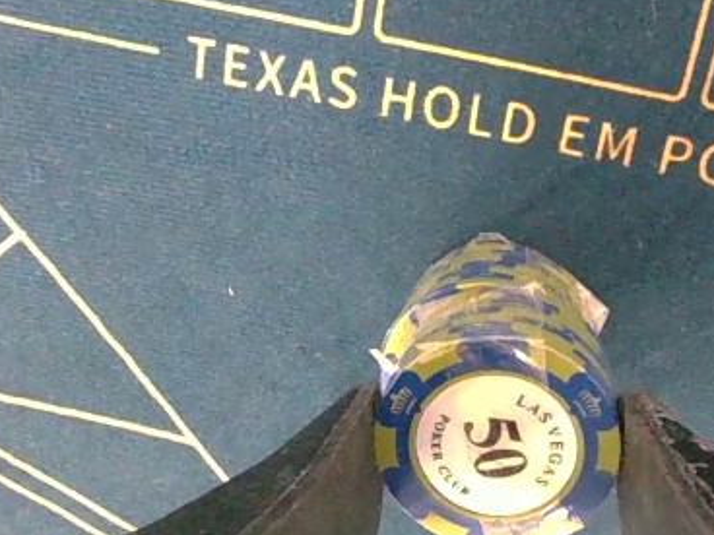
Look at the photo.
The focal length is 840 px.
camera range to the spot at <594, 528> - 0.184 m.
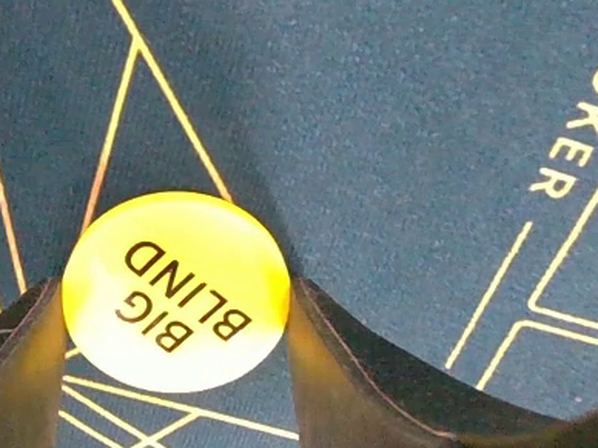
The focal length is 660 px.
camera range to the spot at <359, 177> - 0.143 m.
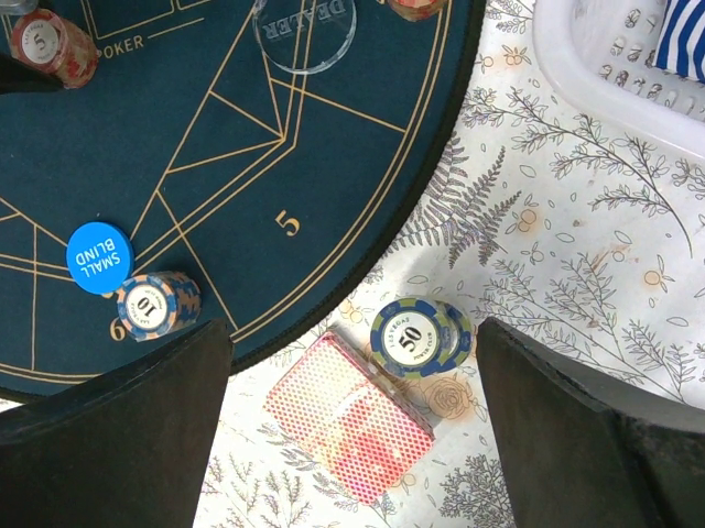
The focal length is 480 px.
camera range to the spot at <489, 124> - 0.283 m.
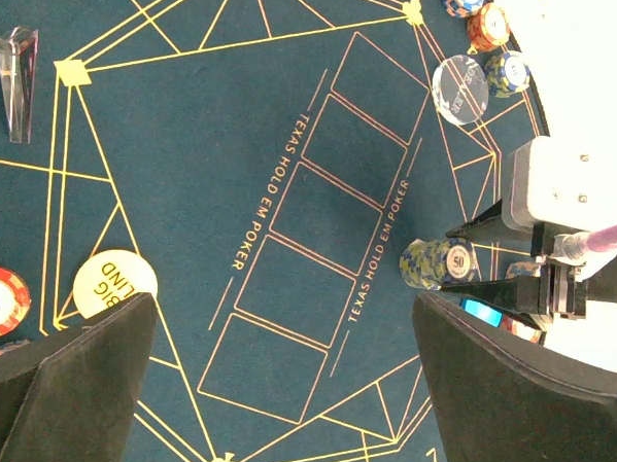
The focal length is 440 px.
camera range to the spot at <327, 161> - 0.356 m.
